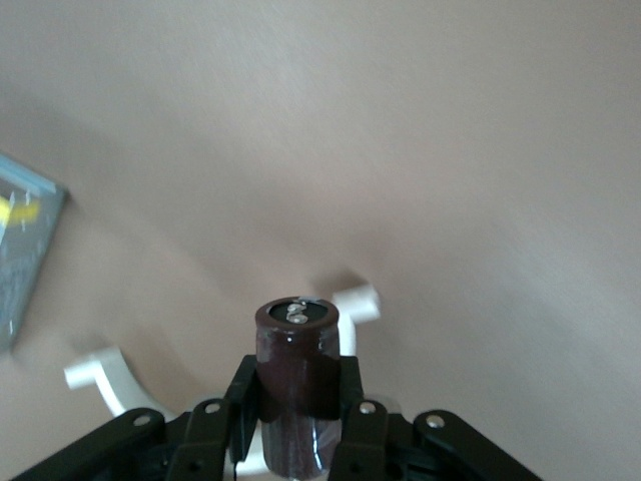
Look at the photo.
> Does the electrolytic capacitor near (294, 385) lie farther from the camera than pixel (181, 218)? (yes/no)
No.
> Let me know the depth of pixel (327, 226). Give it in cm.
23.0 centimetres.
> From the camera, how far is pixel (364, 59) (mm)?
I'd estimate 208 millimetres.
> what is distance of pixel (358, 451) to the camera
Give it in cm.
Its depth is about 9.0 centimetres.
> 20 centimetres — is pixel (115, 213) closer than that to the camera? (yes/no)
No.
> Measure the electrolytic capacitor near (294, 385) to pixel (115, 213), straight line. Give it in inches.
They're about 6.8 inches apart.
